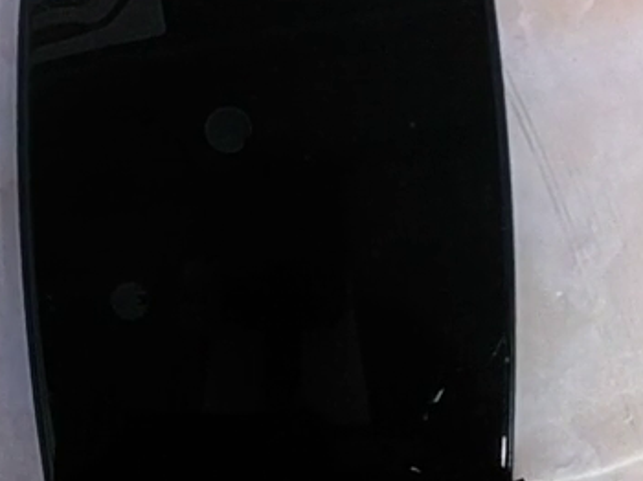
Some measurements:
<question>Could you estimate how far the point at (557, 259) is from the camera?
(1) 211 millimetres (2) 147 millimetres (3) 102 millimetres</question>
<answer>3</answer>
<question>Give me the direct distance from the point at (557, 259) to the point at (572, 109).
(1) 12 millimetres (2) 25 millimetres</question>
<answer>2</answer>
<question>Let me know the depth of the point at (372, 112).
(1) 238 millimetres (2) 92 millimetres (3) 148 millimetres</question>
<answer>2</answer>
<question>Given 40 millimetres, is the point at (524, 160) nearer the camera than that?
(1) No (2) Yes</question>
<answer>1</answer>
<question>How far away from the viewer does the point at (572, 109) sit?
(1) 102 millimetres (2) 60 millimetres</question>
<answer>1</answer>
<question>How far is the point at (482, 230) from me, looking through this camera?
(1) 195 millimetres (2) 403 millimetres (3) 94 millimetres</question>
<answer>3</answer>
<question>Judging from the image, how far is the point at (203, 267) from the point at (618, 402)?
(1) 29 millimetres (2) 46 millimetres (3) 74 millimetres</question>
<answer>3</answer>
